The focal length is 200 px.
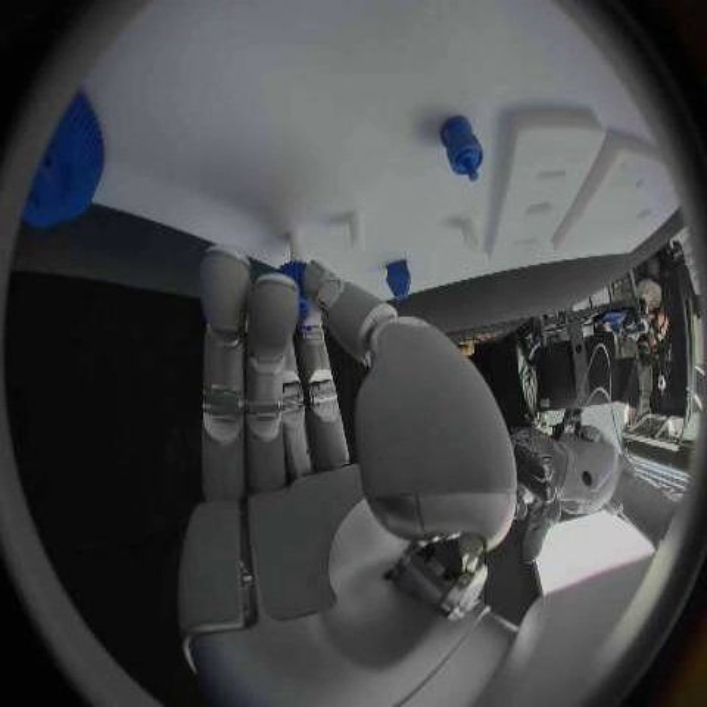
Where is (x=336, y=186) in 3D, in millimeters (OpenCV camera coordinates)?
(-5, -64, 82)

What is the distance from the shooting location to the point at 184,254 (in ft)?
0.359

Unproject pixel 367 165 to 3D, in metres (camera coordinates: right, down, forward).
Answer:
(0.009, -0.066, 0.072)

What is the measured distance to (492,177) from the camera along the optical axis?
0.069 m

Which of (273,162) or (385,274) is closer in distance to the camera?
(273,162)

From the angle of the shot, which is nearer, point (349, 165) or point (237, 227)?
point (349, 165)

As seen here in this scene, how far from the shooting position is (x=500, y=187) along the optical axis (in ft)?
0.242

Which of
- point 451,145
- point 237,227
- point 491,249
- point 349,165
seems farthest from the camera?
point 491,249

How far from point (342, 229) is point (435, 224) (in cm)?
6.0

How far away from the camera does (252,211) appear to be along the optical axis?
0.087 m

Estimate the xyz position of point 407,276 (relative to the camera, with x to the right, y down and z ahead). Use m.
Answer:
(0.049, -0.050, 0.153)

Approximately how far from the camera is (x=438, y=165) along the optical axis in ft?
0.230

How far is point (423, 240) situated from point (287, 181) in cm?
9.7

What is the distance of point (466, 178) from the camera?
0.244 ft

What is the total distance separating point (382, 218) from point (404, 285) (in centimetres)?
5.7

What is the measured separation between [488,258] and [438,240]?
2.56 inches

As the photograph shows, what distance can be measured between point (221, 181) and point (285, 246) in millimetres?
58

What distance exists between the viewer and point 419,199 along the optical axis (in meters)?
0.092

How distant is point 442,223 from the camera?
0.109 metres

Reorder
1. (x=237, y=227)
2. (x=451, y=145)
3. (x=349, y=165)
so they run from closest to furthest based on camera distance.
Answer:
(x=451, y=145) < (x=349, y=165) < (x=237, y=227)

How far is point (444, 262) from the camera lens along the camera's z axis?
0.159 meters

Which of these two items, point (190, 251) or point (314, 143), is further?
point (190, 251)

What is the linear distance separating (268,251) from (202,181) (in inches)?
2.46
